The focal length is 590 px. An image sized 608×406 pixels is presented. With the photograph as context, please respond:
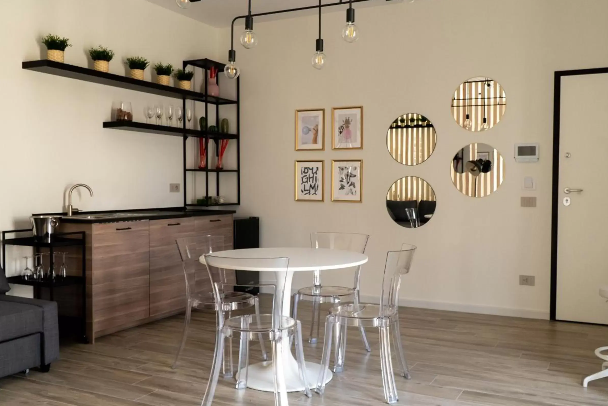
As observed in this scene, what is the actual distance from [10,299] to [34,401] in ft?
2.87

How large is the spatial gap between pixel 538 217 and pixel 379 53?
226 cm

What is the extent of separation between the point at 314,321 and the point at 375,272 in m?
1.69

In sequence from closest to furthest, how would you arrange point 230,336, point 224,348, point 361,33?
1. point 230,336
2. point 224,348
3. point 361,33

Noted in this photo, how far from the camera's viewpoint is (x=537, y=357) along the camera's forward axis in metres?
4.13

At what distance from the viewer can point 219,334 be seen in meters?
3.24

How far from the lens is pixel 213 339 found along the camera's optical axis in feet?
15.3

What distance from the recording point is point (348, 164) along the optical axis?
6178 millimetres

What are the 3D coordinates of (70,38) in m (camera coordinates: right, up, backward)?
(-1.97, 1.39, -5.05)

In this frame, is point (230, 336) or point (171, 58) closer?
point (230, 336)

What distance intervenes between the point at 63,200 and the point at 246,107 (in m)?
2.47

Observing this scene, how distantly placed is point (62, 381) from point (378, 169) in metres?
3.58

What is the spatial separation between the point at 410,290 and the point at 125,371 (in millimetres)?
3055

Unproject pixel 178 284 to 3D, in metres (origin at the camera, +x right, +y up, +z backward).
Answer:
(-1.15, -0.75, -5.41)

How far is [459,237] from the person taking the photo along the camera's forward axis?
223 inches

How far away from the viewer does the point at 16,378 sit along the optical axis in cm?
370

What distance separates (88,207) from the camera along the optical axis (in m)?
5.22

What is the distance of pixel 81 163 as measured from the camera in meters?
5.17

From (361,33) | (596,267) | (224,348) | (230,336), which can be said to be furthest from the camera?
(361,33)

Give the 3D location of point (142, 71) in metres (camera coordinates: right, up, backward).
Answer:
(-1.49, 1.21, -5.48)

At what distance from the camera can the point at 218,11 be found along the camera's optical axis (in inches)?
246

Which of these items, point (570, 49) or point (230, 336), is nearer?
point (230, 336)

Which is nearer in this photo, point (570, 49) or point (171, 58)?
point (570, 49)
